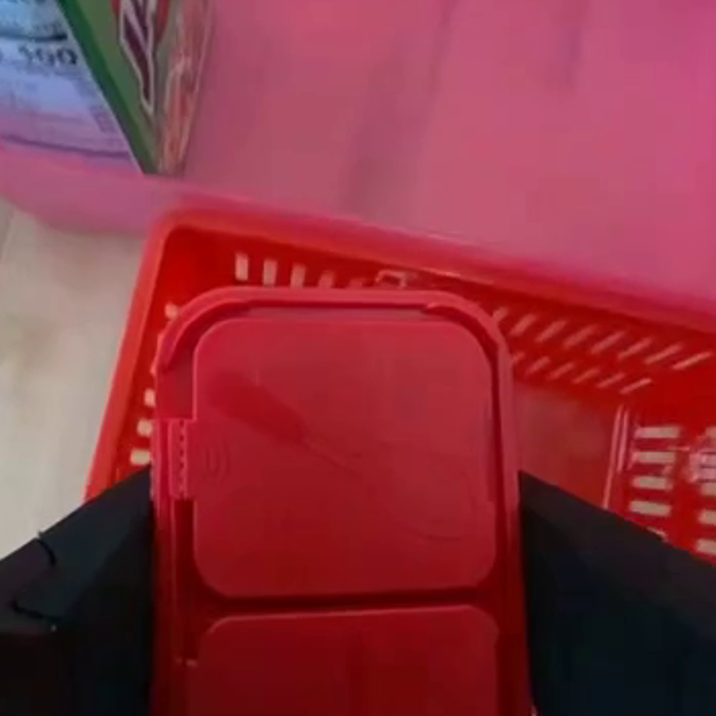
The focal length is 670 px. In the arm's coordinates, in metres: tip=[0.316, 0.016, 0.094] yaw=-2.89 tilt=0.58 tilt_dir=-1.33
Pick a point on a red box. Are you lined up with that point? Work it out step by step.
Red box: at (336, 463)
Where the gripper would land: (330, 484)
Gap right in the image ≈ -0.002 m
Gap up in the image ≈ 0.000 m
Image right, in the arm's axes = (cos(yaw), sin(yaw)) = (cos(-2.89), sin(-2.89)) = (-0.969, -0.249)
Image up, in the arm's axes = (-sin(yaw), cos(yaw)) = (0.249, -0.969)
Move = gap right × image right + gap up × image up = -0.002 × (-0.969, -0.249) + 0.000 × (0.249, -0.969) = (0.002, 0.000) m
Goal = tip + move = (0.316, 0.016) + (0.002, 0.000) = (0.318, 0.016) m
Distance to move = √(0.002² + 0.000²) = 0.002 m
Lined up (within 0.02 m)? 0.002 < 0.02, so yes
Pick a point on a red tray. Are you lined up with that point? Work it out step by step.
Red tray: at (674, 434)
Where the gripper would land: (330, 484)
Gap right in the image ≈ 0.095 m
Gap up in the image ≈ 0.015 m
Image right, in the arm's axes = (cos(yaw), sin(yaw)) = (cos(-2.89), sin(-2.89)) = (-0.969, -0.249)
Image up, in the arm's axes = (-sin(yaw), cos(yaw)) = (0.249, -0.969)
Move = gap right × image right + gap up × image up = 0.095 × (-0.969, -0.249) + 0.015 × (0.249, -0.969) = (-0.088, -0.038) m
Goal = tip + move = (0.316, 0.016) + (-0.088, -0.038) = (0.228, -0.022) m
Distance to move = √((-0.088)² + (-0.038)²) = 0.096 m
Lined up (within 0.02 m)? 0.096 ≥ 0.02, so no
